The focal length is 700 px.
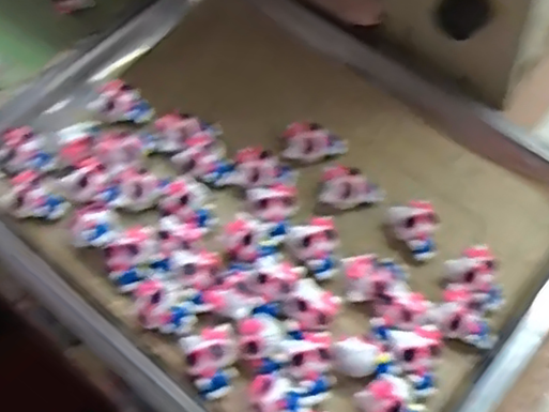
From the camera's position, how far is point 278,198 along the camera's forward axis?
41.4 centimetres

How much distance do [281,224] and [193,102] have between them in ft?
0.407

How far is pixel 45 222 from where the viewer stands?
44.6 centimetres

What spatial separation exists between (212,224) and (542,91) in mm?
240

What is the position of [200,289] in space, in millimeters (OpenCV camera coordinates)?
(-40, 46, 399)

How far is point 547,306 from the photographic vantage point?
0.367 m

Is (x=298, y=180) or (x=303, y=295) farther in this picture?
(x=298, y=180)

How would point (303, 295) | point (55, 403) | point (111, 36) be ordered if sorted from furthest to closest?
point (55, 403) → point (111, 36) → point (303, 295)

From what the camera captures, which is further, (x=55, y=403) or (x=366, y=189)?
(x=55, y=403)

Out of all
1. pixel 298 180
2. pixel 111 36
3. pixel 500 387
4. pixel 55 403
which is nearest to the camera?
pixel 500 387

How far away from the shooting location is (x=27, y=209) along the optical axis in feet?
1.440

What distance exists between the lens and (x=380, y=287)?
386 mm

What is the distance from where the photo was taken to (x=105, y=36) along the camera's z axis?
49.4 centimetres

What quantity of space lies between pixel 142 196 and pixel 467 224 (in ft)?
0.646

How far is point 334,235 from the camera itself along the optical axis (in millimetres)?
403

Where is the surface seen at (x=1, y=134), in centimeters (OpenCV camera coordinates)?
(-17.2, -4.7, 46.4)

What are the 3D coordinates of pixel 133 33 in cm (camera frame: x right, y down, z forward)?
(-9.8, -12.2, 49.7)

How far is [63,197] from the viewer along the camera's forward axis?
44.1 centimetres

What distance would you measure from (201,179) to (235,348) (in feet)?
0.365

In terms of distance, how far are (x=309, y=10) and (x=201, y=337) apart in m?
0.268

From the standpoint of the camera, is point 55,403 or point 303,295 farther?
point 55,403

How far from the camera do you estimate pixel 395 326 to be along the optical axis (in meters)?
0.375

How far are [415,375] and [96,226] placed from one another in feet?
0.652
